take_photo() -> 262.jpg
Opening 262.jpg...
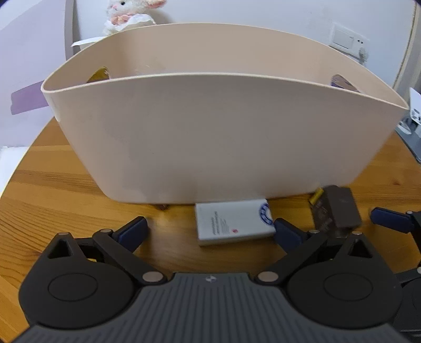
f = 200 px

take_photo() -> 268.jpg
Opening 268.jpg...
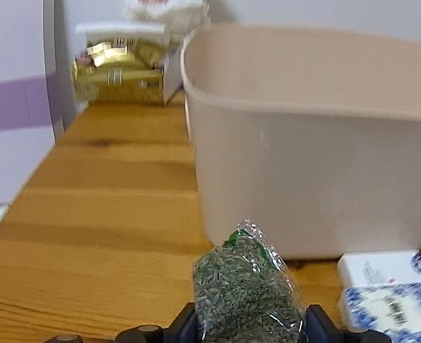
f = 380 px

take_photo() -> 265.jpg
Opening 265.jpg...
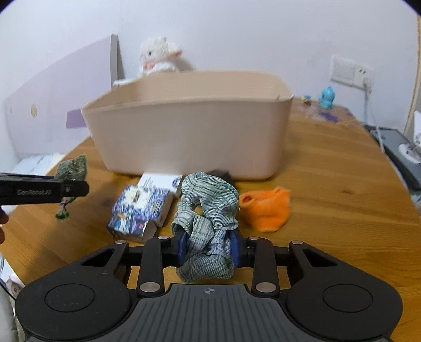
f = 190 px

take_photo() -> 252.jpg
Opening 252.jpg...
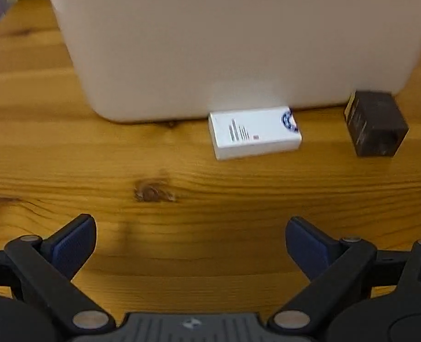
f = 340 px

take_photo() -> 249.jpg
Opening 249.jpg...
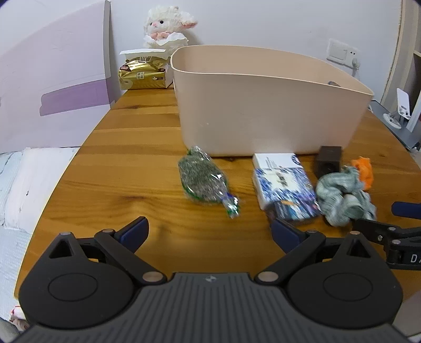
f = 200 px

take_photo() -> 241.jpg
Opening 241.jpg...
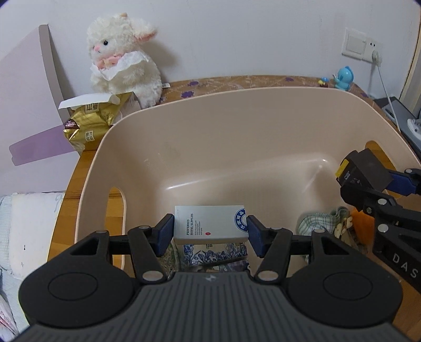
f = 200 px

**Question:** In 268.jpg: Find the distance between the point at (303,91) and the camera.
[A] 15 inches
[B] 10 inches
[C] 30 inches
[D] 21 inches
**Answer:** A

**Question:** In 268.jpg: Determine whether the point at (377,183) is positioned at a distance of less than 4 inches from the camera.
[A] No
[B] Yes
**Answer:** A

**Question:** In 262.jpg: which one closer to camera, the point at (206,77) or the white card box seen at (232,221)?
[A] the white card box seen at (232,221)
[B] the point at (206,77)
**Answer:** B

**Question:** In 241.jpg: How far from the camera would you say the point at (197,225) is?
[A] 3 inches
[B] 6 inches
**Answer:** B

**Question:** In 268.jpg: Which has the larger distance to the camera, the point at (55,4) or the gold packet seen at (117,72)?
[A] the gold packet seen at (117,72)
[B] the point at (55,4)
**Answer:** B

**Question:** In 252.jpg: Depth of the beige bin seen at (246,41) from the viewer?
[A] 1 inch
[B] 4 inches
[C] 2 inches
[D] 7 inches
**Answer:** D

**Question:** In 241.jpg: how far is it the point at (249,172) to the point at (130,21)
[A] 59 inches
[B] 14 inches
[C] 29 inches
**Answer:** B

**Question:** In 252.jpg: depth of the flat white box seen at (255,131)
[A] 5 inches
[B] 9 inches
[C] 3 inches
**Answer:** B

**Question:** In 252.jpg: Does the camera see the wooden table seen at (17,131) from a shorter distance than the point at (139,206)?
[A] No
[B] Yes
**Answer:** A

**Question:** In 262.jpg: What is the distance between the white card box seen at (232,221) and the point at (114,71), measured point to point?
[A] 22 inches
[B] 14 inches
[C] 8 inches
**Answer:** C

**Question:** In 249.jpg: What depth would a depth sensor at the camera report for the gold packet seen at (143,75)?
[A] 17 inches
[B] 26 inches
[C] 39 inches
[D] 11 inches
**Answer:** A

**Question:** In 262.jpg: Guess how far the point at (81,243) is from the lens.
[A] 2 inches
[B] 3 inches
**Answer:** B

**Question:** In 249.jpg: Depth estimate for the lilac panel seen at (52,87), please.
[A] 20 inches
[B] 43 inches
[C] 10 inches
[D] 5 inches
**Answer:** A

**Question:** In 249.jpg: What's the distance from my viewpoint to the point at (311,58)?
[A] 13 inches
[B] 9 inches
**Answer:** A

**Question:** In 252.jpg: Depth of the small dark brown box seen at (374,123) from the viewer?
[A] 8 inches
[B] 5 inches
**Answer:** A

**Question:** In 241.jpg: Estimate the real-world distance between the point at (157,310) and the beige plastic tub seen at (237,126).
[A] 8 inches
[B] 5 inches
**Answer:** A

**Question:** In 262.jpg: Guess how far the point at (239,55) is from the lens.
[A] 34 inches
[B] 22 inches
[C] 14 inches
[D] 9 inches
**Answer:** D

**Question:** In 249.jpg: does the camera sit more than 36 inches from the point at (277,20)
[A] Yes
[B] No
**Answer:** B

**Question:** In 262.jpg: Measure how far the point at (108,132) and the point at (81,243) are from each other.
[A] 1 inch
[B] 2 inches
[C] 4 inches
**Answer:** B

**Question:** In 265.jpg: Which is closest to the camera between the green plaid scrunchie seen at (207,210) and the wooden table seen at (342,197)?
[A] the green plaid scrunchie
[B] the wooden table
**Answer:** A

